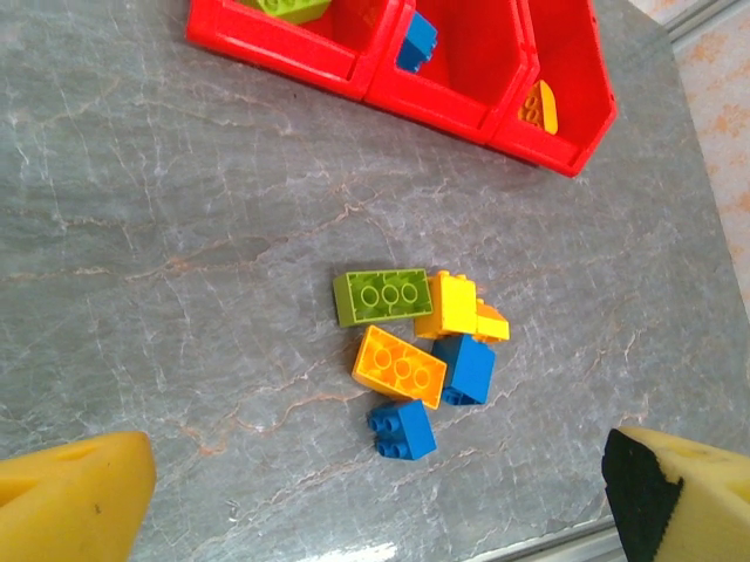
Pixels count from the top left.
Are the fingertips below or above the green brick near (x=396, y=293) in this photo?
below
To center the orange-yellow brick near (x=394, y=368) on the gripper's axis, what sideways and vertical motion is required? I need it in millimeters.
12 right, then 102 down
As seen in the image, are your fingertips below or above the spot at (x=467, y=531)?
above
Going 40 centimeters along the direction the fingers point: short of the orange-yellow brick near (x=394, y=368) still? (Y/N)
N
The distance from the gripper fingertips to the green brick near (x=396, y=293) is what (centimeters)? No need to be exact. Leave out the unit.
21
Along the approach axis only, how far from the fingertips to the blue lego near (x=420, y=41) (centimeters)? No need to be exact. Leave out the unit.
34
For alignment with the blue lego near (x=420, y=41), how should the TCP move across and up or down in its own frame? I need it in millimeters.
34 right, then 86 up
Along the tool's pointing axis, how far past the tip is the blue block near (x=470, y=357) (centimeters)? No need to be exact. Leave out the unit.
19
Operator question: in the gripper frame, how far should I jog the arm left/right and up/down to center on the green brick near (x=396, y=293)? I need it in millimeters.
14 right, then 67 down
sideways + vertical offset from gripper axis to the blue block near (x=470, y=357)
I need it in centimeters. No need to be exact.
6 right, then 11 down
